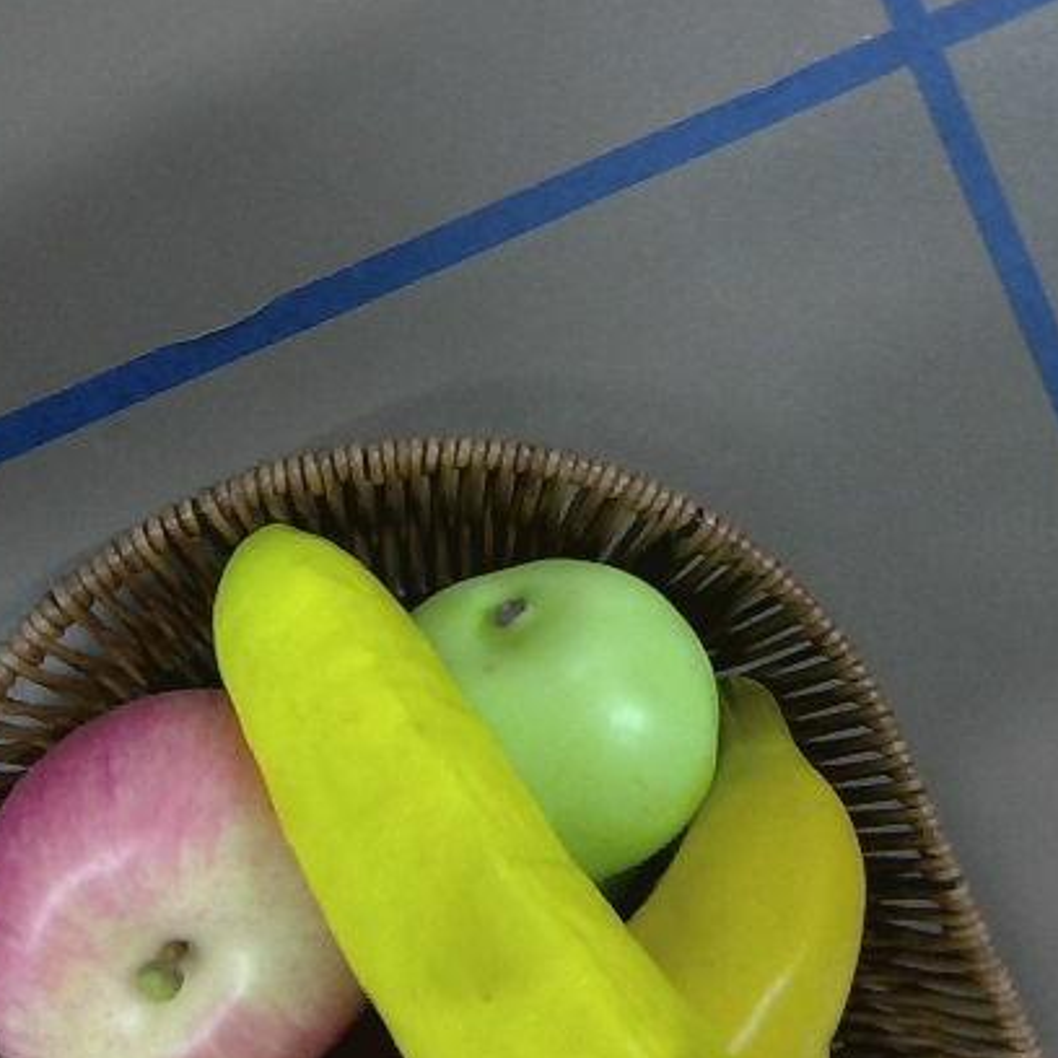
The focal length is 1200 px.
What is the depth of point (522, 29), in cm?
29.8
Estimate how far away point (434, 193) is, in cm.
29.7
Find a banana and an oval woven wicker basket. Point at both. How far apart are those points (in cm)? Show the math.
Banana: pixel (753, 916), depth ≈ 21.9 cm
Oval woven wicker basket: pixel (431, 512), depth ≈ 27.5 cm
Difference in the image plane ≈ 9.4 cm
Depth difference = 27.5 - 21.9 = 5.6 cm
Total distance = sqrt(difference in the image plane^2 + depth difference^2) = sqrt(9.4^2 + 5.6^2) = 10.9 cm
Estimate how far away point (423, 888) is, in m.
0.183
